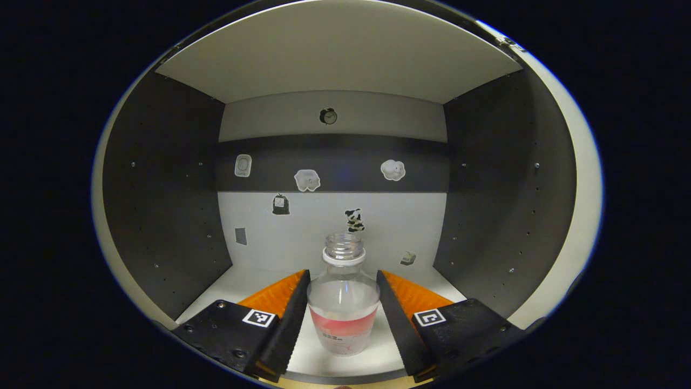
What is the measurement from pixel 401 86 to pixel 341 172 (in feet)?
0.733

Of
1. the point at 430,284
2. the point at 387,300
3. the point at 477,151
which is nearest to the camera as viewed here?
the point at 387,300

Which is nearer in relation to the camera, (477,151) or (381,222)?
(477,151)

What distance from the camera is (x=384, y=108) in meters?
0.286

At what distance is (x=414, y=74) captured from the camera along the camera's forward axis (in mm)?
196

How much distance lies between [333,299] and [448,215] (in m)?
0.300

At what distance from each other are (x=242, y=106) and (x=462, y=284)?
0.585m

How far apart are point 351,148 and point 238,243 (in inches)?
12.73

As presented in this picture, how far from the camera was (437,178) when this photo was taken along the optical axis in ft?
1.011

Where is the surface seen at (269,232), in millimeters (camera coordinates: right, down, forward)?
(-148, 78, 310)

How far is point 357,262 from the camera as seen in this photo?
0.107 meters

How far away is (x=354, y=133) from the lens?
0.292 metres

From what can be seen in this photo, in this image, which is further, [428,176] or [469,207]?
[428,176]

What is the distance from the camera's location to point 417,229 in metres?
0.320

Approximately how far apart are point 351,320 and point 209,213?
12.73 inches

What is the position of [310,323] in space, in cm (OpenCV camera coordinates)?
(-5.1, 21.1, 18.6)

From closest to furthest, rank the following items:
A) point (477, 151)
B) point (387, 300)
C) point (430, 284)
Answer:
point (387, 300), point (477, 151), point (430, 284)

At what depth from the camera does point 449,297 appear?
0.220m

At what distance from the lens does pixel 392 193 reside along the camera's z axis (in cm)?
30.8

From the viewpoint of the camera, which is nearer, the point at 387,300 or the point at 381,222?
the point at 387,300

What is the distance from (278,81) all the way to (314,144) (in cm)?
15.9

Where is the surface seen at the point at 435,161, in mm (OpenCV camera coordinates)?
(180, -82, 304)

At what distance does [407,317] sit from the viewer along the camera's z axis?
70 millimetres
